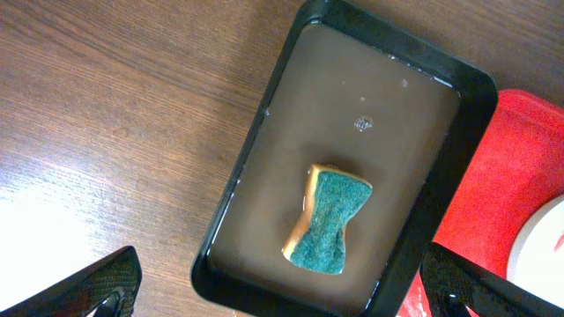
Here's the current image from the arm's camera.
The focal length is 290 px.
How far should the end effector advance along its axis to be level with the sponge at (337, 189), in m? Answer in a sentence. The remaining forward travel before the fingers are even with the sponge at (337, 189) is 0.141 m.
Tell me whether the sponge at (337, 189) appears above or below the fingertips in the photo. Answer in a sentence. The sponge at (337, 189) appears above the fingertips in the photo.
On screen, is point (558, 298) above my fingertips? No.
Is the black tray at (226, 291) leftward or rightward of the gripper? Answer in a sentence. The lateral correction needed for the black tray at (226, 291) is to the left.
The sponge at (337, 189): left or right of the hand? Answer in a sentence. To line up with the sponge at (337, 189), the gripper must shift right.
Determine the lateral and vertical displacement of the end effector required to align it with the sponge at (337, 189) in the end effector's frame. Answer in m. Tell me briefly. Move the gripper 0.049 m right and 0.061 m down.
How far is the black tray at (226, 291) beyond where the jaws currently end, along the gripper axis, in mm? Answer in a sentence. The forward offset of the black tray at (226, 291) from the gripper's fingertips along the gripper's axis is 112 mm.
